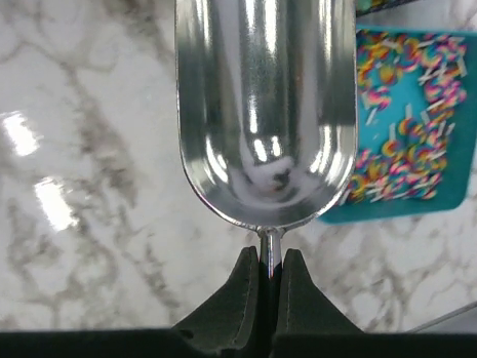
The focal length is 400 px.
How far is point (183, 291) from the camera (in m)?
0.431
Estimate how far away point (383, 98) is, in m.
0.425
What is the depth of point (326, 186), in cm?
12.8
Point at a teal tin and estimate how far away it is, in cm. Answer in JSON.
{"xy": [407, 90], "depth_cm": 43.6}
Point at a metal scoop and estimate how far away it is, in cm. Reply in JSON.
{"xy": [266, 39], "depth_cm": 11.1}
